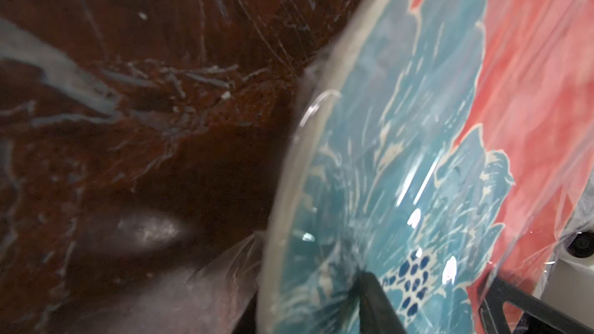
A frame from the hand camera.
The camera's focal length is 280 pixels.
Question: How far are the tips of the gripper jaws from the plastic wrap located at (548, 62)? Roughly is fine.
Answer: 133 mm

